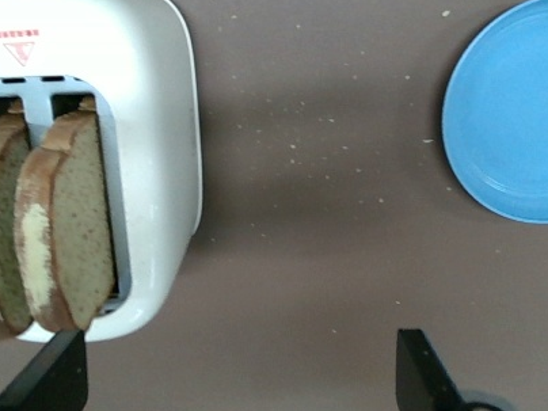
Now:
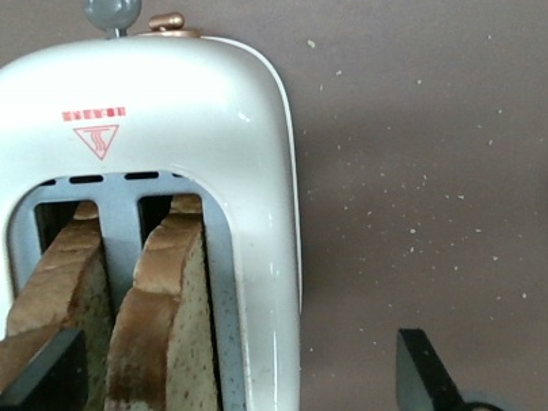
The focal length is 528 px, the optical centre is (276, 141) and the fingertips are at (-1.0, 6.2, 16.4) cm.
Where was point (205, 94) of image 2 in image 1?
[96, 22]
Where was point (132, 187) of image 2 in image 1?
[46, 87]
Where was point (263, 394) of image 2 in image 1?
[141, 235]
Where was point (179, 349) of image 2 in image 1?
[66, 183]
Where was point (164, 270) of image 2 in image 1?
[61, 136]
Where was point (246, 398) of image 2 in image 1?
[127, 237]
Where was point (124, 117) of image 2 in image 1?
[38, 36]
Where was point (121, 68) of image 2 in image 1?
[37, 2]
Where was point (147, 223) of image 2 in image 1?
[57, 112]
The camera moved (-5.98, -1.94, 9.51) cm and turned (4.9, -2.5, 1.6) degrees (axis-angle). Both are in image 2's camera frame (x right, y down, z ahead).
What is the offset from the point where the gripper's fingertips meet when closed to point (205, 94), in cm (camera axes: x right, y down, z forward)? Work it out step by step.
In image 1: (96, 22)
Lens distortion: small
With the camera's turn undone = (96, 22) rotated by (-4.9, 2.5, -1.6) degrees = (121, 75)
Shift in x = 121 - 205 = -84 px
Pixels from centre = 121 - 276 = -155 px
Depth = (focal length * move right - pixels from centre * move ahead) / shift = (528 * (-5.98) - (-155) * 9.51) / (-84) = (-3157.44 - (-1474.05)) / (-84) = -1683.39 / (-84) = 20.0 cm
Right of the camera = (x - centre x) * depth / focal length = (205 - 276) * 20.0 / 528 = -2.7 cm
Down from the camera = (y - centre y) * depth / focal length = (94 - 141) * 20.0 / 528 = -1.8 cm
Offset = (right, down, depth) - fingertips = (-2.7, -1.8, 20.0) - (-1.0, 6.2, 16.4) = (-1.7, -8.0, 3.6) cm
Between the fingers? no
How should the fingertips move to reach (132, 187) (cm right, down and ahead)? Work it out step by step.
In image 1: (46, 87)
Lens distortion: small
With the camera's turn undone = (46, 87) rotated by (-4.9, 2.5, -1.6) degrees = (73, 139)
Shift in x = 73 - 132 = -59 px
Pixels from centre = 73 - 276 = -203 px
Depth = (focal length * move right - pixels from centre * move ahead) / shift = (528 * (-5.98) - (-203) * 9.51) / (-59) = (-3157.44 - (-1930.53)) / (-59) = -1226.91 / (-59) = 20.8 cm
Right of the camera = (x - centre x) * depth / focal length = (132 - 276) * 20.8 / 528 = -5.7 cm
Down from the camera = (y - centre y) * depth / focal length = (187 - 141) * 20.8 / 528 = 1.8 cm
Offset = (right, down, depth) - fingertips = (-5.7, 1.8, 20.8) - (-1.0, 6.2, 16.4) = (-4.7, -4.4, 4.4) cm
Between the fingers? no
